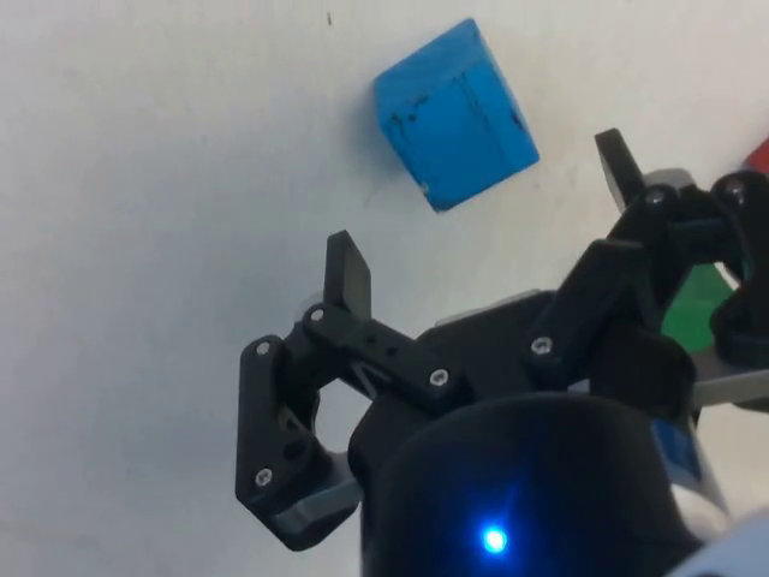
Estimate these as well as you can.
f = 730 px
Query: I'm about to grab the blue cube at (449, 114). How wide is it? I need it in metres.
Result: Approx. 0.049 m
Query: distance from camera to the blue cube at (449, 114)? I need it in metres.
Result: Approx. 0.281 m
